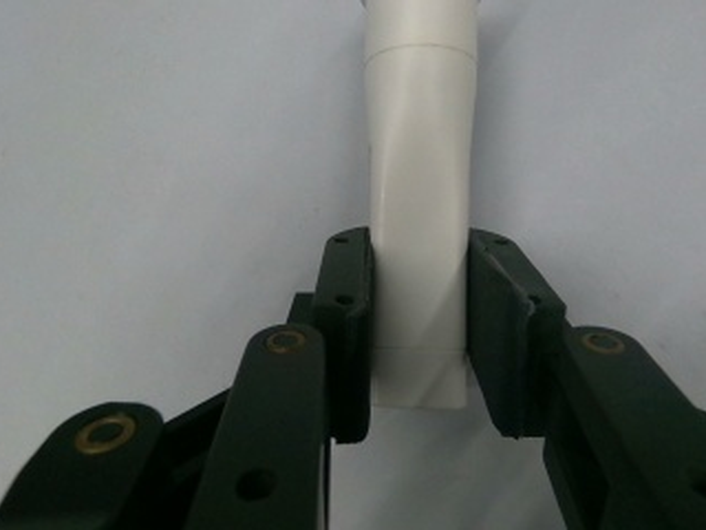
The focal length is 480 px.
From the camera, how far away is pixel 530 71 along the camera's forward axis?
0.110 meters

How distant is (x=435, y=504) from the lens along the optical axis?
113 mm

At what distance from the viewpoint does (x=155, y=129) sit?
0.140 meters

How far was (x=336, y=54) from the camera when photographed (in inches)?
4.90

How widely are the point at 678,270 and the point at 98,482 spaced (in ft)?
0.365

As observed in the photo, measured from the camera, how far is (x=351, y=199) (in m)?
0.122

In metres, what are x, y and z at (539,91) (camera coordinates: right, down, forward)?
(0.044, -0.041, 0.109)

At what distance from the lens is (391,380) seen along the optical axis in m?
0.095

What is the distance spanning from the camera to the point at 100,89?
0.146m

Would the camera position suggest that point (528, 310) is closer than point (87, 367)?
Yes

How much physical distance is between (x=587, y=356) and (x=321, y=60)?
0.099 meters

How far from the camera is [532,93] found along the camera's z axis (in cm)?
11.0

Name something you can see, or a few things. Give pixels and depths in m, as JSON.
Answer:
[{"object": "white tube", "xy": [420, 208], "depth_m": 0.091}]

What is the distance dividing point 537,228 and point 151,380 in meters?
0.110

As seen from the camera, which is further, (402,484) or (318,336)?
(402,484)

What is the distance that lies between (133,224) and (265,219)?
4.1 cm

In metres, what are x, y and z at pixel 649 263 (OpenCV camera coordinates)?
(0.066, 0.000, 0.101)

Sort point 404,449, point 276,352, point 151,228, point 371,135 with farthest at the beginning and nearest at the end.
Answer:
point 151,228
point 404,449
point 371,135
point 276,352
